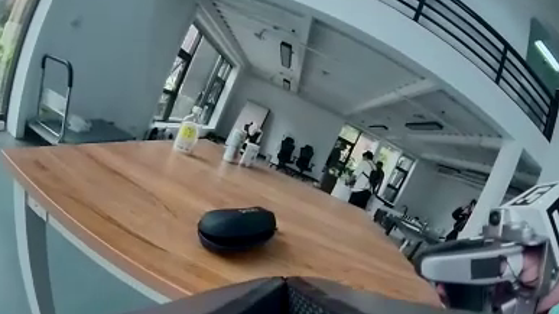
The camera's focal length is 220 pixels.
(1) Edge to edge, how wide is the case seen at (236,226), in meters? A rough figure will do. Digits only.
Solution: 0.06
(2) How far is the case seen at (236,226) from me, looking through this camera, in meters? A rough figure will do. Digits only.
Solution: 0.32
